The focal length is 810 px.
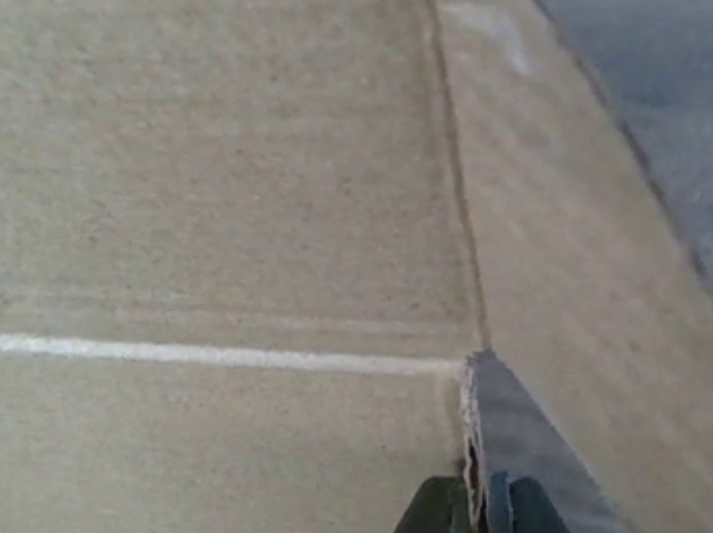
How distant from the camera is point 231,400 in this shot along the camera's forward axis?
11.8 cm

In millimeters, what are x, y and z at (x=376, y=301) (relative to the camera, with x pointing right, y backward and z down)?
(3, -95, 4)

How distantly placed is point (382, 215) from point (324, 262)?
0.037 ft

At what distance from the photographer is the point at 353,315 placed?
0.10 metres

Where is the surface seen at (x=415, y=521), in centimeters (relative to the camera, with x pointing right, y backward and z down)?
(0.6, -8.0, 2.5)

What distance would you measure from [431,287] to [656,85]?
0.772ft

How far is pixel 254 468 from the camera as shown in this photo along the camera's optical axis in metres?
0.13

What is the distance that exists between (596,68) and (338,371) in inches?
9.24

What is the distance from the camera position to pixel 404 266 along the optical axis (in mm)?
90

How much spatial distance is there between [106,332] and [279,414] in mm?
26

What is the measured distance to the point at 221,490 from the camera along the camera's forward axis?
5.31 inches

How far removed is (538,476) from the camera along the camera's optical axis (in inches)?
9.62

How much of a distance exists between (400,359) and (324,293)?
0.041ft

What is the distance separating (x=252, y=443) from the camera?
12.3 centimetres

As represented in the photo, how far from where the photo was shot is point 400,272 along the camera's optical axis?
0.298ft

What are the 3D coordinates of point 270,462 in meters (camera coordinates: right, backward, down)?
(-0.012, -0.125, 0.029)

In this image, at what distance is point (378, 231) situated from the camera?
8.8 centimetres
